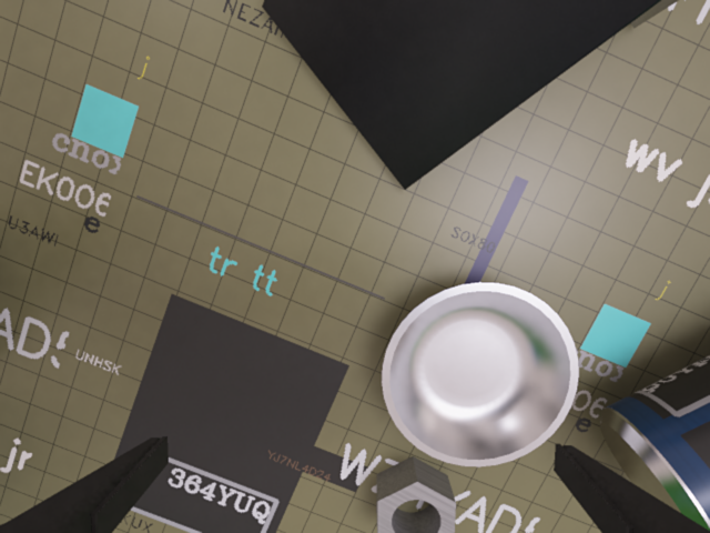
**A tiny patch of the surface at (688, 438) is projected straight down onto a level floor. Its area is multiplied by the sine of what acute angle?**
34 degrees

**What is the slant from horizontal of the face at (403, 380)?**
47 degrees

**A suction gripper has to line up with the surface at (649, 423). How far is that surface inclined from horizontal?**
76 degrees

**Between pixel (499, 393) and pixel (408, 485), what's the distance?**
5.4 cm

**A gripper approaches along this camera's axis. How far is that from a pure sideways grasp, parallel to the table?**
80 degrees

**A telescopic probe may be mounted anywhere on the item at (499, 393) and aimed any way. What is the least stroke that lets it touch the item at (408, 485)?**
1.3 cm

